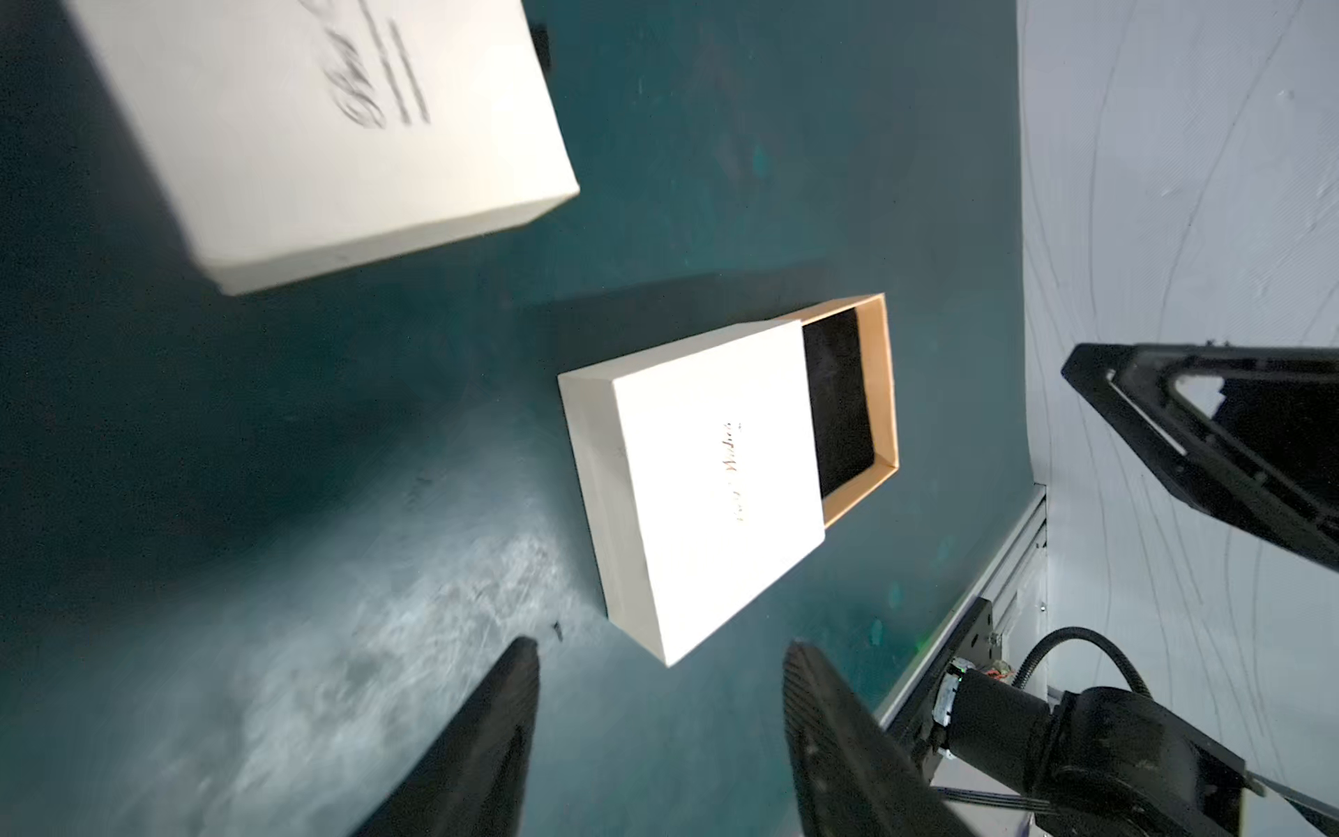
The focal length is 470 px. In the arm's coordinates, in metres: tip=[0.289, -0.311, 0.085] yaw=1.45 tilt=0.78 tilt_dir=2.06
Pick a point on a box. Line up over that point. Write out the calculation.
Box: at (346, 132)
Going straight down, the gripper lands at: (520, 560)
Offset right in the image ≈ -0.046 m
Offset up in the image ≈ 0.100 m
Image right, in the arm's axes = (cos(yaw), sin(yaw)) = (cos(1.45), sin(1.45)) = (0.121, 0.993)
Image up, in the arm's axes = (-sin(yaw), cos(yaw)) = (-0.993, 0.121)
Move = offset right × image right + offset up × image up = -0.046 × (0.121, 0.993) + 0.100 × (-0.993, 0.121) = (-0.105, -0.034) m
Goal = tip + move = (0.289, -0.311) + (-0.105, -0.034) = (0.184, -0.345) m
Length of the move = √((-0.105)² + (-0.034)²) = 0.110 m
Lined up already (within 0.02 m)? 0.110 ≥ 0.02, so no
